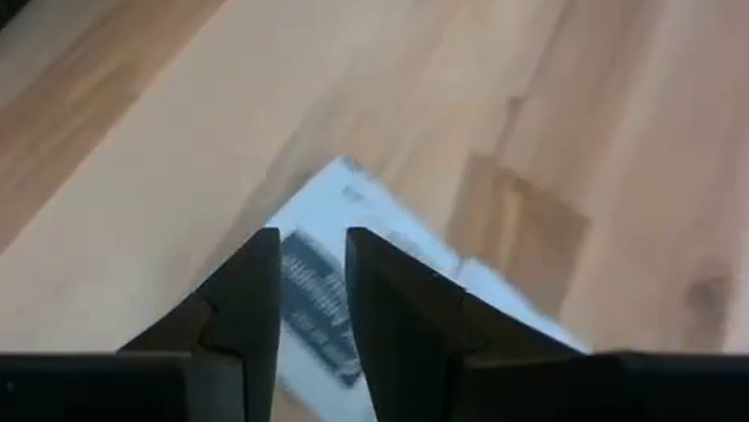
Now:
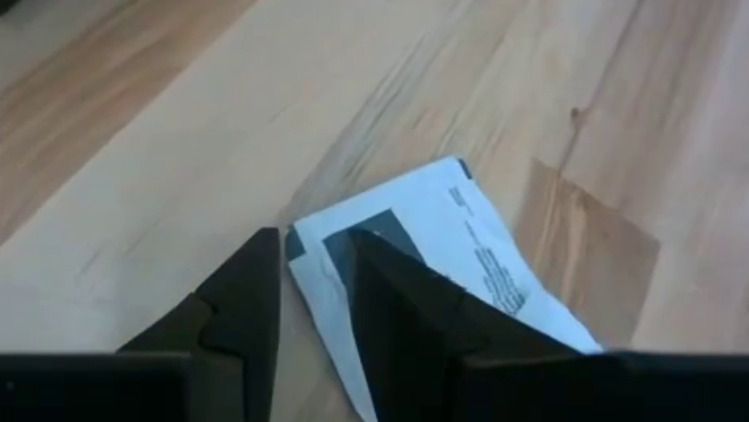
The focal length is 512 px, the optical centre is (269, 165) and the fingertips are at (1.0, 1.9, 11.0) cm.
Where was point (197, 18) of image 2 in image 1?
[151, 44]
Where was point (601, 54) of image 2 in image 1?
[538, 41]
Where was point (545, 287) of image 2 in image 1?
[480, 269]
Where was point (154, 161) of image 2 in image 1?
[121, 181]
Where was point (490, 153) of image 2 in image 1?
[428, 147]
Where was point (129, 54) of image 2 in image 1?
[91, 85]
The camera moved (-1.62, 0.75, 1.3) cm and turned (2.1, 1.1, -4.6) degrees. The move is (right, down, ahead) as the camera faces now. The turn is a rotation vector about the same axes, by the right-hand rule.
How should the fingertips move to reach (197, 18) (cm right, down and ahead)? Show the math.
Match in image 1: (151, 44)
Lens distortion: small
Corrected for the turn = (151, 44) rotated by (-2.1, -1.1, 4.6) degrees = (151, 54)
Parallax in x = 151 - 197 = -46 px
Pixels from centre = 151 - 269 = -118 px
Depth = (focal length * move right - pixels from centre * move ahead) / parallax = (512 * (-1.62) - (-118) * 1.3) / (-46) = (-829.44 - (-153.4)) / (-46) = -676.04 / (-46) = 14.7 cm
Right of the camera = (x - centre x) * depth / focal length = (197 - 269) * 14.7 / 512 = -2.1 cm
Down from the camera = (y - centre y) * depth / focal length = (18 - 165) * 14.7 / 512 = -4.2 cm
From the fingertips = (right, down, depth) - fingertips = (-2.1, -4.2, 14.7) - (1.0, 1.9, 11.0) = (-3.1, -6.1, 3.7) cm
Between the fingers? no
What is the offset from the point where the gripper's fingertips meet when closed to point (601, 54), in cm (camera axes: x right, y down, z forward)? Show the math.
Match in image 1: (538, 41)
Lens distortion: small
Corrected for the turn = (538, 41) rotated by (-2.1, -1.1, 4.6) degrees = (532, 83)
Parallax in x = 532 - 601 = -69 px
Pixels from centre = 532 - 269 = 263 px
Depth = (focal length * move right - pixels from centre * move ahead) / parallax = (512 * (-1.62) - 263 * 1.3) / (-69) = (-829.44 - 341.9) / (-69) = -1171.34 / (-69) = 17.0 cm
Right of the camera ≈ 11.2 cm
Down from the camera ≈ -3.7 cm
From the fingertips = (right, down, depth) - fingertips = (11.2, -3.7, 17.0) - (1.0, 1.9, 11.0) = (10.2, -5.6, 6.0) cm
Between the fingers? no
